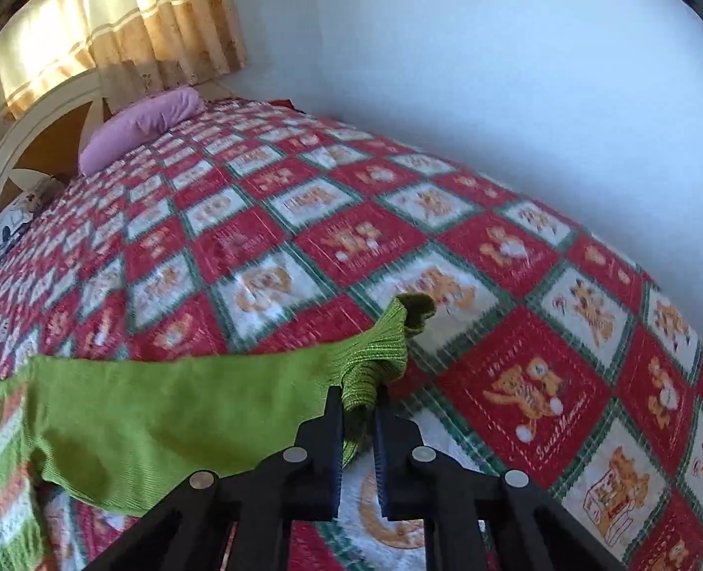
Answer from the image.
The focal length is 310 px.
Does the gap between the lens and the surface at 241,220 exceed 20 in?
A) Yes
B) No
B
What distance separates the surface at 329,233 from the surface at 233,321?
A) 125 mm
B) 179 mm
A
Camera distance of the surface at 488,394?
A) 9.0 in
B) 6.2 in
B
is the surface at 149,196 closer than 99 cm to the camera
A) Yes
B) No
A
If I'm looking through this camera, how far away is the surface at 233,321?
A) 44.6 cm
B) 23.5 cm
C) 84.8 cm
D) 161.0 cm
B
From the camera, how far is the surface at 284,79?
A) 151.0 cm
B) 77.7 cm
A
